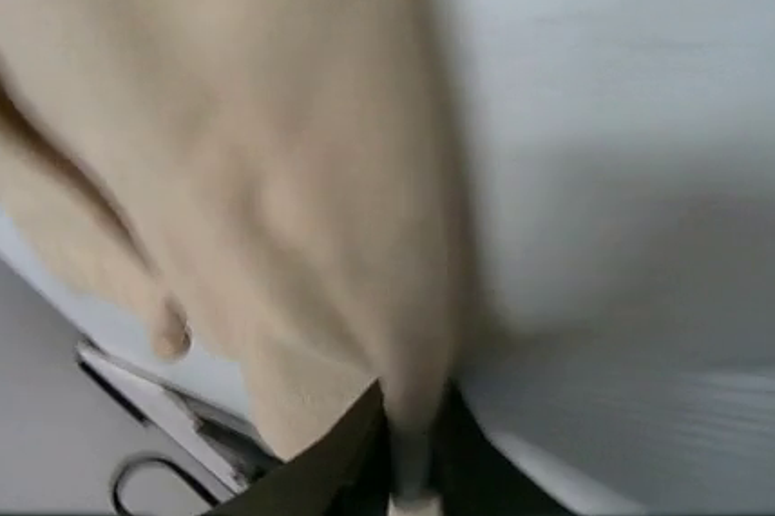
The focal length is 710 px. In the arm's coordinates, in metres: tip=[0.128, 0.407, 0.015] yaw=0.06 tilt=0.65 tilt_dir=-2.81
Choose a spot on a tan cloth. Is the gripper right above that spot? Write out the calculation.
Tan cloth: pixel (127, 31)
Spot straight below the gripper: (417, 394)
Offset right in the picture ~ -0.076 m
Offset up in the picture ~ 0.049 m
Picture right, in the arm's axes = (cos(yaw), sin(yaw)) = (cos(0.06), sin(0.06)) = (0.998, 0.060)
Picture up, in the arm's axes = (-sin(yaw), cos(yaw)) = (-0.060, 0.998)
Move = offset right * picture right + offset up * picture up = -0.076 * (0.998, 0.060) + 0.049 * (-0.060, 0.998) = (-0.079, 0.044) m
New position = tip + move = (0.128, 0.407) + (-0.079, 0.044) = (0.049, 0.451) m
Length of the move = sqrt((-0.079)**2 + 0.044**2) = 0.090 m
Lined up (within 0.02 m)? 0.090 >= 0.02, so no
